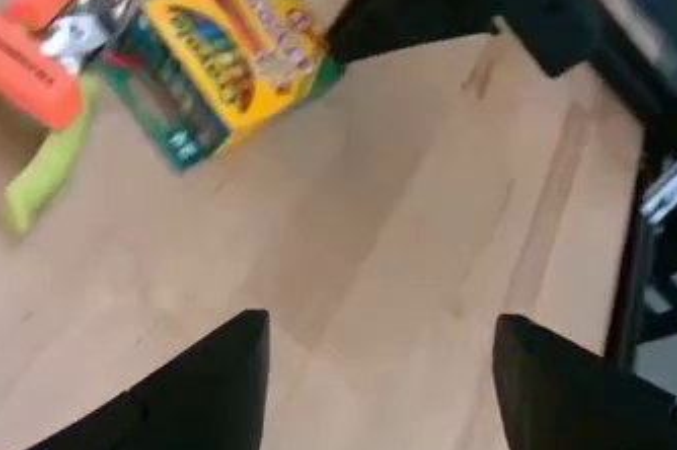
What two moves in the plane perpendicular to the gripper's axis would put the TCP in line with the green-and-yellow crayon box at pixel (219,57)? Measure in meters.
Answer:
Shift 0.057 meters to the left and 0.025 meters up.
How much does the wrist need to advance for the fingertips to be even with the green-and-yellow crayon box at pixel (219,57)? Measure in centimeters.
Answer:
The green-and-yellow crayon box at pixel (219,57): 21.9 centimeters.
